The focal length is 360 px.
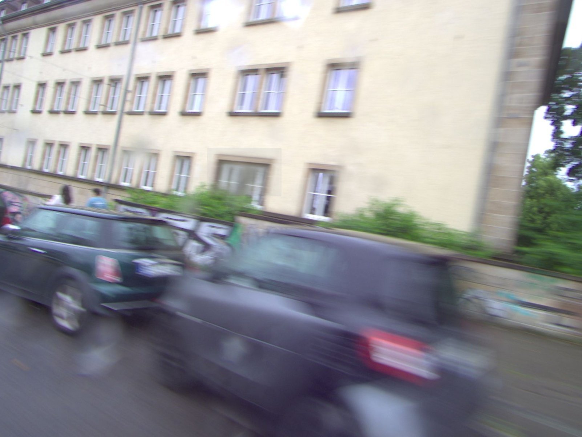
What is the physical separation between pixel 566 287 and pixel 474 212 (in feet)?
12.8

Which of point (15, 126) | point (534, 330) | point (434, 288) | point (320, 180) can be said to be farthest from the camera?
point (15, 126)

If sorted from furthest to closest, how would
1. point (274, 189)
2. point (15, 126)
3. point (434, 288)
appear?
point (15, 126), point (274, 189), point (434, 288)

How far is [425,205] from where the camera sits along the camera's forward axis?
1106 cm

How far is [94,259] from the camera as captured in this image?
13.5 ft

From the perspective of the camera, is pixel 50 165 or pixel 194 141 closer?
pixel 194 141

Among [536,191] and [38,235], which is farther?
[536,191]

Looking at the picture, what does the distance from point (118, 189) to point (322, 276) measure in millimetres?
18350

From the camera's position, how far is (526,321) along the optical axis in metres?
6.85

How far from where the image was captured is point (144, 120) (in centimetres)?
1914

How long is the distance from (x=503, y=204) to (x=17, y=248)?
35.6ft

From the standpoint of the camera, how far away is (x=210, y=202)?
38.7 feet

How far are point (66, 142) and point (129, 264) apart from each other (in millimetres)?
22823

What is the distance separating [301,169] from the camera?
539 inches

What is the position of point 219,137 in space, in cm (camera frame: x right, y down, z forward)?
(-316, -344, 1615)

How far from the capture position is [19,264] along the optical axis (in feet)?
15.4

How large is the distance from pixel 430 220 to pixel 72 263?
962cm

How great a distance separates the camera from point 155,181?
18067 millimetres

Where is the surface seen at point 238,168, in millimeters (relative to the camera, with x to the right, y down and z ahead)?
(-2249, -2093, 15809)

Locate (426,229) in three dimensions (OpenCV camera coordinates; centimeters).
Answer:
(348, 28, 906)

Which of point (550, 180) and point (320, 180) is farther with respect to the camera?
point (550, 180)

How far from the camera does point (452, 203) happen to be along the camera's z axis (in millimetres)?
10641

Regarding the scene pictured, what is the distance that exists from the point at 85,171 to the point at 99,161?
1.33m
